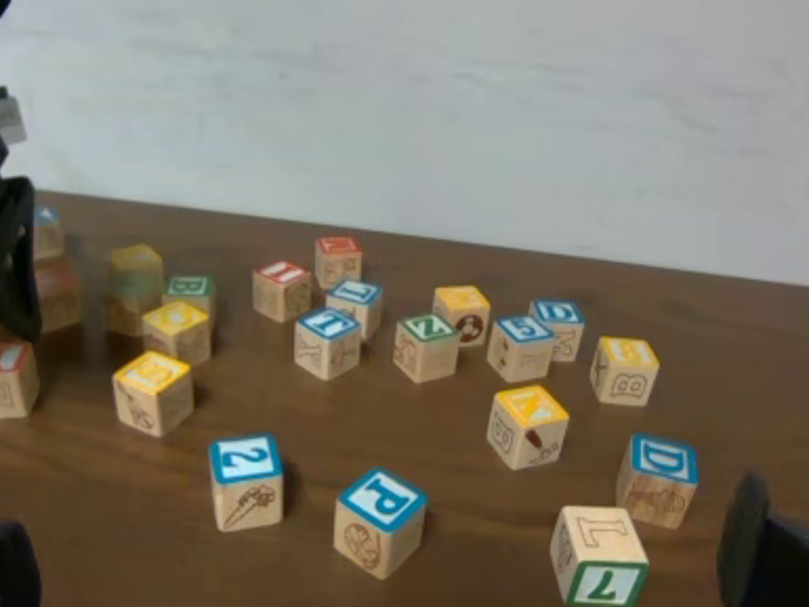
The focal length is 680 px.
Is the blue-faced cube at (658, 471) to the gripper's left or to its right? right
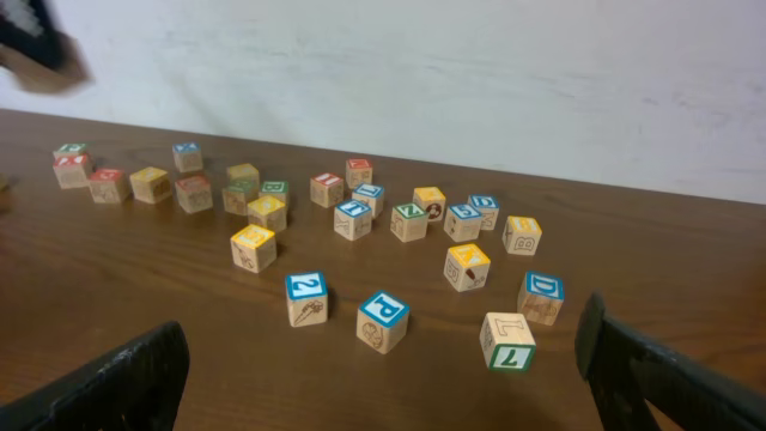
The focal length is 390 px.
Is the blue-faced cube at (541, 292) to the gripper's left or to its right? right
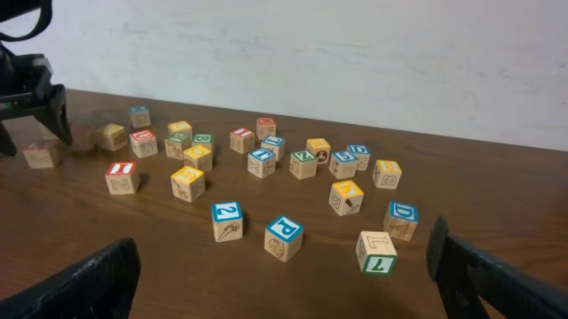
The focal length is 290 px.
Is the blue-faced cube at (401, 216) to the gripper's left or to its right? right
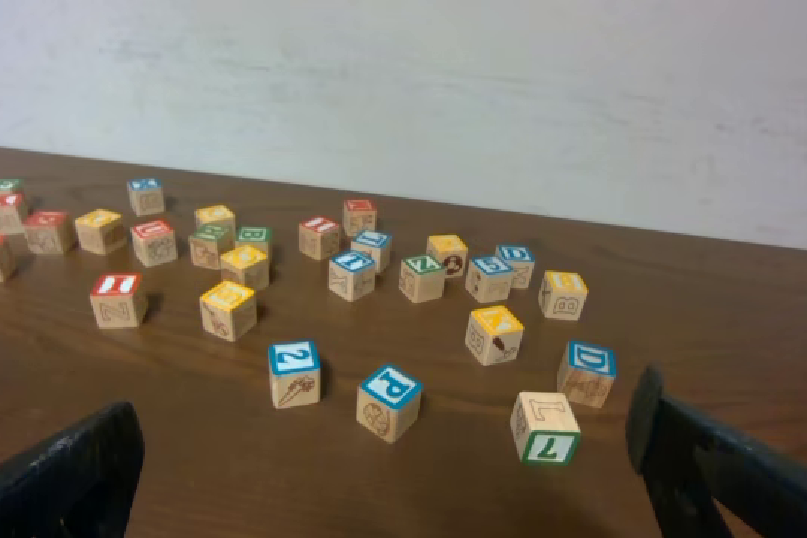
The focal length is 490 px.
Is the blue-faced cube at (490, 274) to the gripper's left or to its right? right
